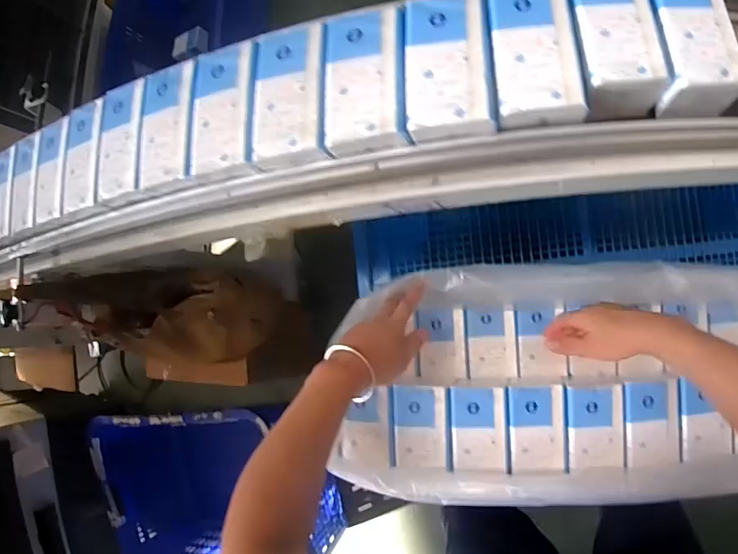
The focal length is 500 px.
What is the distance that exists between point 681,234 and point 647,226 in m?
0.062

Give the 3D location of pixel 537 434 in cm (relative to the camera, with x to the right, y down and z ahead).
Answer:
(18.1, 17.7, 51.3)

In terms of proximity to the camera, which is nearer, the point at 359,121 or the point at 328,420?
the point at 359,121

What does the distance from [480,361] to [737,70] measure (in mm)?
456

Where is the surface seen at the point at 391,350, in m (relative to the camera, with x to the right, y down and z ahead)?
(0.023, 0.080, 0.546)

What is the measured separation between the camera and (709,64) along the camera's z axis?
0.295 meters

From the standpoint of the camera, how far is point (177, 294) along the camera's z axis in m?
0.890

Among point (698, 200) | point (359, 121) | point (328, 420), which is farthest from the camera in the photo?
point (698, 200)

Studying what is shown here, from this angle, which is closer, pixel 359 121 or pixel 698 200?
pixel 359 121

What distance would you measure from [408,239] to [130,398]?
4.373 feet

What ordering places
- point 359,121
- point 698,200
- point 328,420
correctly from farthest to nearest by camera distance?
point 698,200 > point 328,420 > point 359,121

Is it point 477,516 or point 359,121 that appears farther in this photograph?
point 477,516

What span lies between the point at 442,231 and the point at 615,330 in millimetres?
418

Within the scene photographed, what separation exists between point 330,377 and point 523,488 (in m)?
0.231

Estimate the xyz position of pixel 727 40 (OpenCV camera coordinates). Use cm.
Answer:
(27.0, -19.8, 29.0)

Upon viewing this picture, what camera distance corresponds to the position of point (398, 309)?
58.9 centimetres

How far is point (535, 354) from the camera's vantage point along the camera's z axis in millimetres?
604

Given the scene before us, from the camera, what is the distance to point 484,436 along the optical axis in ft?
1.742

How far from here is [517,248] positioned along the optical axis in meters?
0.798

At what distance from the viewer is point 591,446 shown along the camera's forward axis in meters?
0.493

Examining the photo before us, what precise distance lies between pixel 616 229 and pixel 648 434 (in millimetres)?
384

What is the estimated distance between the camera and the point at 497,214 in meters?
0.797

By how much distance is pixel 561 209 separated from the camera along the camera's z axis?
0.767 meters
